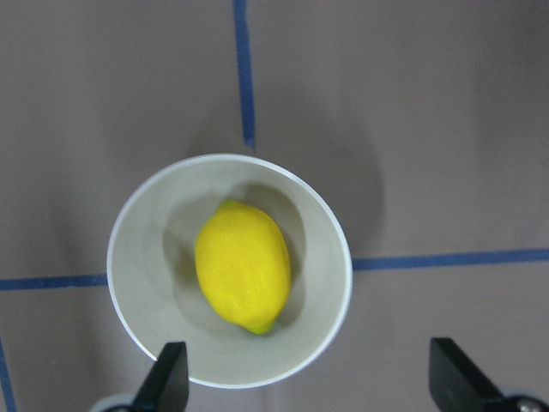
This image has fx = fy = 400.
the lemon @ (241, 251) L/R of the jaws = Left
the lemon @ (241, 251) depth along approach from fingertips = 9.7 cm
